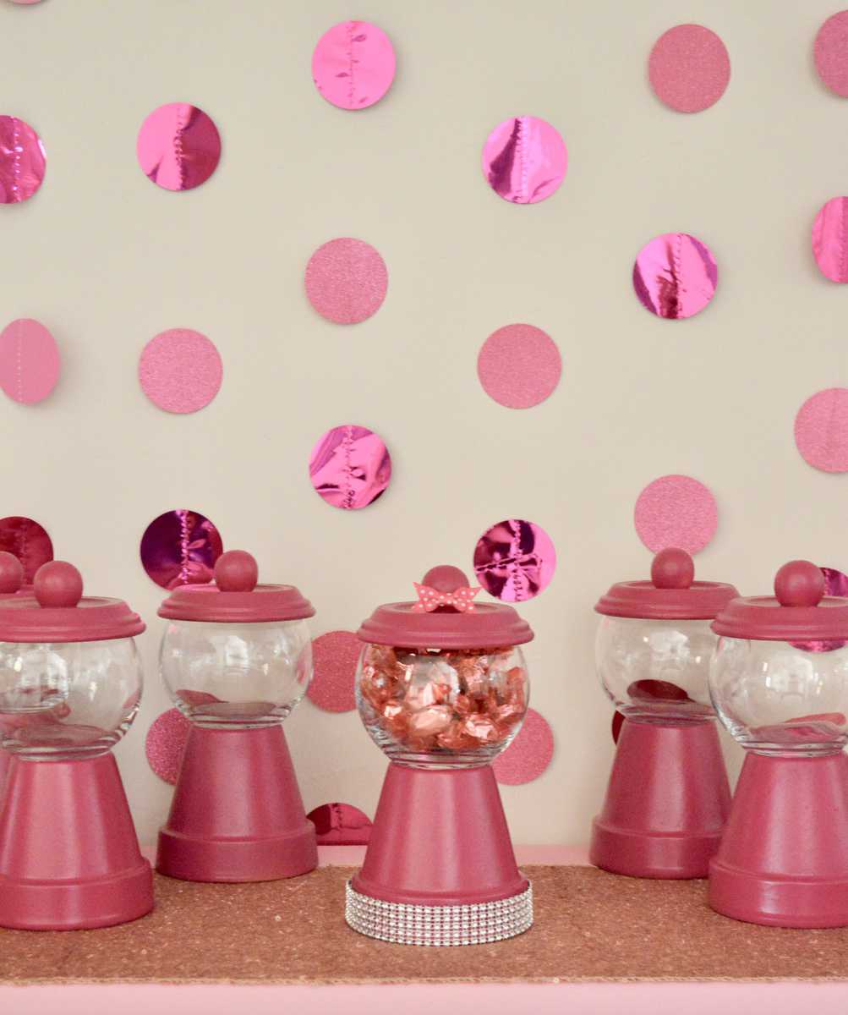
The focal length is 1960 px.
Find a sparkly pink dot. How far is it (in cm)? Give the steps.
Pixel: (335, 671)
Edges: (330, 710), (338, 631)
Apparent size = √((338 − 330)² + (710 − 631)²) = 79 px
True size ≈ 5.4 cm
Distance = focal length × true size / apparent size = 1960 × 5.4 / 79 = 134.0 cm
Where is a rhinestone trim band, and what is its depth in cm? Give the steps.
Pixel: (438, 919)
Edges: (345, 918), (532, 922)
Apparent size = √((532 − 345)² + (922 − 918)²) = 187 px
True size ≈ 10.8 cm
Distance = focal length × true size / apparent size = 1960 × 10.8 / 187 = 113.2 cm
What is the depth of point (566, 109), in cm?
132.2
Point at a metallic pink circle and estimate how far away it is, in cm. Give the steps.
Pixel: (353, 65)
Edges: (347, 108), (360, 21)
Apparent size = √((360 − 347)² + (108 − 21)²) = 88 px
True size ≈ 5.9 cm
Distance = focal length × true size / apparent size = 1960 × 5.9 / 88 = 131.4 cm
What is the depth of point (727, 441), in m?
1.329
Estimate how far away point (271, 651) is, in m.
1.242
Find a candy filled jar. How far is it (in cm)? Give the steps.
Pixel: (440, 767)
Edges: (437, 944), (446, 567)
Apparent size = √((446 − 437)² + (944 − 567)²) = 377 px
True size ≈ 22.1 cm
Distance = focal length × true size / apparent size = 1960 × 22.1 / 377 = 114.9 cm
